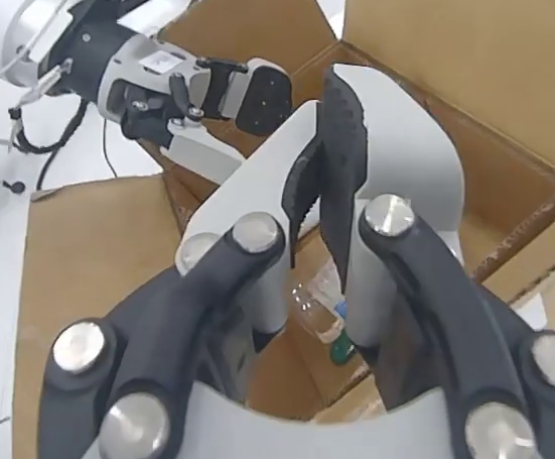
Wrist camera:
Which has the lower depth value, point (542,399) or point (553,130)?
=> point (542,399)
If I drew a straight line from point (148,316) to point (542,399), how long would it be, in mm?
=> about 56 mm
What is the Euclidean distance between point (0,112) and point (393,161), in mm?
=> about 3510 mm
